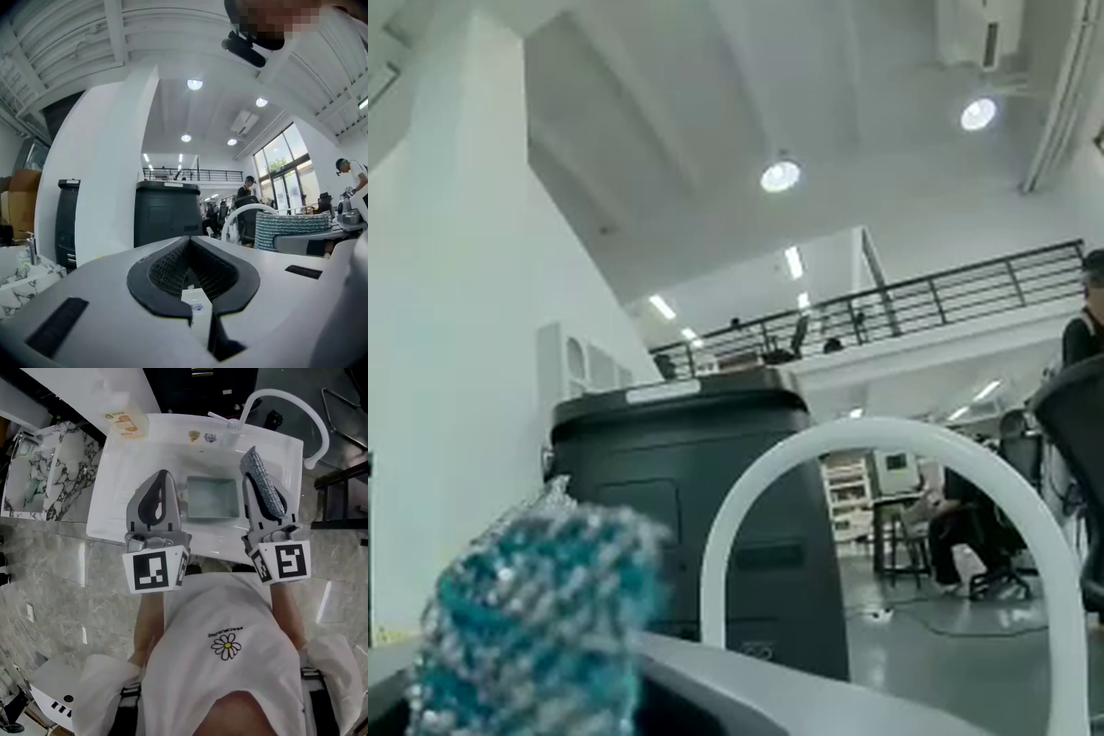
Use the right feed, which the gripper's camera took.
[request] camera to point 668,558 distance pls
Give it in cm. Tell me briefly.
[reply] 67.8cm.
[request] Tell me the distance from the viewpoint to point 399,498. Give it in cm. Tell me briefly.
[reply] I'd say 45.0cm.
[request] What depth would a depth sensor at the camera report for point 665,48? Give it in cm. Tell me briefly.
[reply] About 406.4cm from the camera.
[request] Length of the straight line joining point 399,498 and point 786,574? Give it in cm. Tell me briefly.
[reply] The distance is about 64.6cm.
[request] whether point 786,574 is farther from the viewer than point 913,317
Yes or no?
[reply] no
